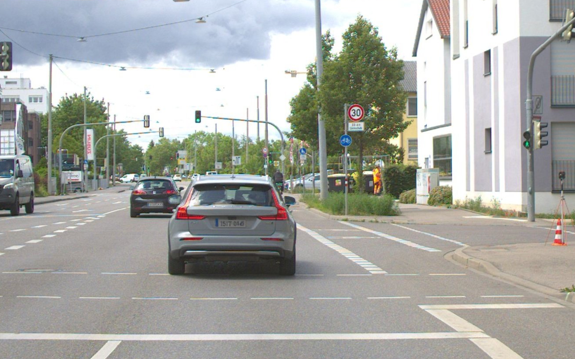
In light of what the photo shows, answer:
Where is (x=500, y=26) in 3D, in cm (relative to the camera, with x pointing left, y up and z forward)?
(-790, 564, 5560)

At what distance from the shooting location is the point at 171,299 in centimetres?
1863

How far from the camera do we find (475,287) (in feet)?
67.5

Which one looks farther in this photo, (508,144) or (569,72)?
(508,144)

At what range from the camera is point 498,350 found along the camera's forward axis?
43.2 ft

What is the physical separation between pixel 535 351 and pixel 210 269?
8.79m

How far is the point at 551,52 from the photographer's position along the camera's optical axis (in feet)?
148

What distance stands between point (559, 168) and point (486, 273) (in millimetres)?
27341

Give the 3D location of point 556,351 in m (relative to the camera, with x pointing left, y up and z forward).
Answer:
(-2.33, -1.48, 12.98)

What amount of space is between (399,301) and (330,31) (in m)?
50.2

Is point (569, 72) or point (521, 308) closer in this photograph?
point (521, 308)

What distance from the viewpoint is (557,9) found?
5016 centimetres

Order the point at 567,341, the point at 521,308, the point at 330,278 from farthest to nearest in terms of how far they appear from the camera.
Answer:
the point at 330,278
the point at 521,308
the point at 567,341

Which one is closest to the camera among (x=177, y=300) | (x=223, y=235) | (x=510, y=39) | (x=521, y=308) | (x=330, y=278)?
(x=521, y=308)

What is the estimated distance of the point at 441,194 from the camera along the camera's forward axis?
66.9 metres

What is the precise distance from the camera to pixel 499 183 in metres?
56.0

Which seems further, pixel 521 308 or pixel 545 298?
pixel 545 298

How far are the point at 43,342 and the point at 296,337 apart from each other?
2.40 m

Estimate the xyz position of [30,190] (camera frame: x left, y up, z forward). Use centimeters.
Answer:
(1020, -43, 5973)

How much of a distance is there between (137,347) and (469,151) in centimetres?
4969

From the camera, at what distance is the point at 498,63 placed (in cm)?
5596

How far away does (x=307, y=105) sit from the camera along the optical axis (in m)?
77.3

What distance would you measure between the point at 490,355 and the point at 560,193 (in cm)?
3804
